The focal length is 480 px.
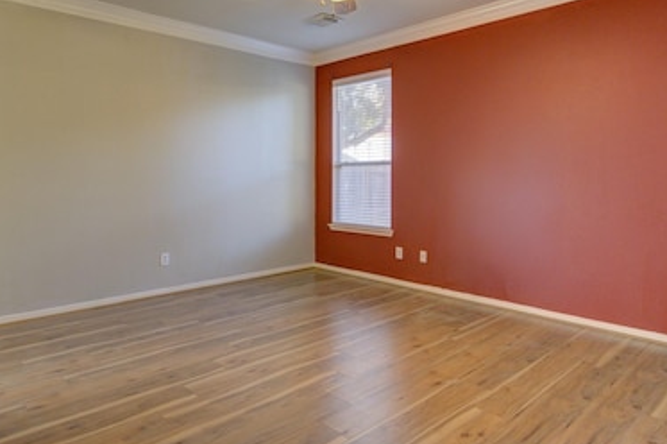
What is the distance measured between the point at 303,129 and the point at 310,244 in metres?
1.41

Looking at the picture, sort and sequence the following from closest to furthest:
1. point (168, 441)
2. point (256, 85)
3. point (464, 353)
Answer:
point (168, 441)
point (464, 353)
point (256, 85)

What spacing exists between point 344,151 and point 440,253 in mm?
1692

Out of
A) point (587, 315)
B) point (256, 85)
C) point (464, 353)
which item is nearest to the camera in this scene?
point (464, 353)

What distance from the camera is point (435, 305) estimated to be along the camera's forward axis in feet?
14.3

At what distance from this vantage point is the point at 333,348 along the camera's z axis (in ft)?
10.7

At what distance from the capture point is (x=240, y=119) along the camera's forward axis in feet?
16.5

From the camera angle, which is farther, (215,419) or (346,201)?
(346,201)

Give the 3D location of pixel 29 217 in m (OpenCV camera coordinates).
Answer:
(-2.43, -0.05, 3.70)

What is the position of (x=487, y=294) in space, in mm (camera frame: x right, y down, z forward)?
(1353, 619, 4370)

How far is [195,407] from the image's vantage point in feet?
8.01

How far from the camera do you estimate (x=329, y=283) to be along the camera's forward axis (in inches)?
202

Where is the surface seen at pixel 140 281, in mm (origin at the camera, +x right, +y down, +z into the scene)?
(-1794, 536, 4391)

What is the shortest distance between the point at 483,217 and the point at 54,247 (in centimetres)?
368

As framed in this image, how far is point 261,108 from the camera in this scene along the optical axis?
5203 millimetres

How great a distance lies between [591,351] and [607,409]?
33.3 inches

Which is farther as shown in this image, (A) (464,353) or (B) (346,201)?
(B) (346,201)

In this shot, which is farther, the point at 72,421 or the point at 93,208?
the point at 93,208

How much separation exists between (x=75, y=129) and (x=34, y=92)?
16.3 inches

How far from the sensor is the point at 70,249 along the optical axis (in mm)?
3934

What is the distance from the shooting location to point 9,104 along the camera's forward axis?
11.5 ft

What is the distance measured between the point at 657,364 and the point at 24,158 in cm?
465

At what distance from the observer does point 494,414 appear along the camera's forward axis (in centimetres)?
243
